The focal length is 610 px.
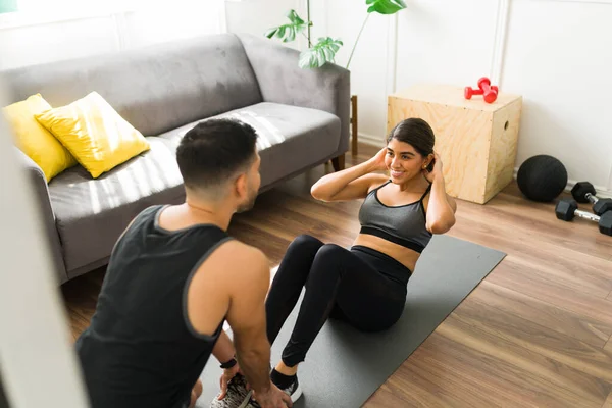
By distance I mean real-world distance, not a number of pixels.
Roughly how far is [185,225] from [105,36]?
239 cm

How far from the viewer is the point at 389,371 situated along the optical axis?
2102 millimetres

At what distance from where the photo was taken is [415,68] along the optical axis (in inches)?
149

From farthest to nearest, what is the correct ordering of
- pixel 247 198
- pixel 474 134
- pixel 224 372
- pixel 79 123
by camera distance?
pixel 474 134
pixel 79 123
pixel 224 372
pixel 247 198

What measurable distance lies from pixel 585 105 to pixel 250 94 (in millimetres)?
1862

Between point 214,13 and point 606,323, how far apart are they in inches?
112

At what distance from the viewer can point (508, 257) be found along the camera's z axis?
280 centimetres

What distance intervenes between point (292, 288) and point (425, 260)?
1.00 m

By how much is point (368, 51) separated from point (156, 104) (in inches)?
59.5

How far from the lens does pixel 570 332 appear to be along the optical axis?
7.53ft

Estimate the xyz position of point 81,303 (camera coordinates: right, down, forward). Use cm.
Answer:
(-93, 41, 253)

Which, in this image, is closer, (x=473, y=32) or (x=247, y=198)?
(x=247, y=198)

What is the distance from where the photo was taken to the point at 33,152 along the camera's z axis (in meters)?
2.54

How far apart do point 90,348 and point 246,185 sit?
52 cm

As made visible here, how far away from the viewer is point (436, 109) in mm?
3301

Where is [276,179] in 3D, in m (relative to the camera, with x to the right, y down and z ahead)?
(-0.15, -0.13, 3.16)

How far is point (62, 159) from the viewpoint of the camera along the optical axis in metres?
2.69

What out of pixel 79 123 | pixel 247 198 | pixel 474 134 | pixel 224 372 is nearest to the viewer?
pixel 247 198

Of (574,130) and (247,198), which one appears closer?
(247,198)

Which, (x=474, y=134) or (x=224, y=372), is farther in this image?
(x=474, y=134)

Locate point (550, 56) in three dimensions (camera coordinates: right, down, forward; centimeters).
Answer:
(130, -78, 325)

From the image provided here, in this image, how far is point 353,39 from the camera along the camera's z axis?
402 cm

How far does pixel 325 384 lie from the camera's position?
205 centimetres
